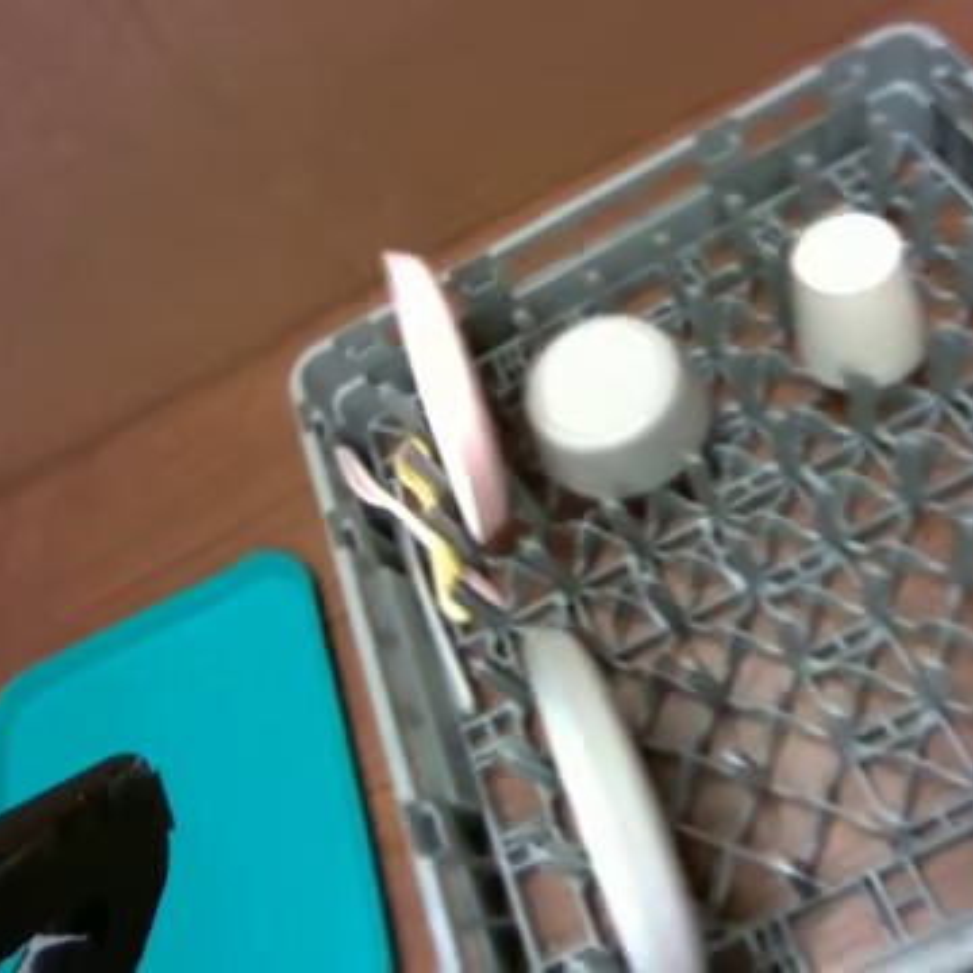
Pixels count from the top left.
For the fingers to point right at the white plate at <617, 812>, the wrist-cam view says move down.
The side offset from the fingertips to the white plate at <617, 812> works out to 1.4cm right.
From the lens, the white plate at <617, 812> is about 32.3cm away.
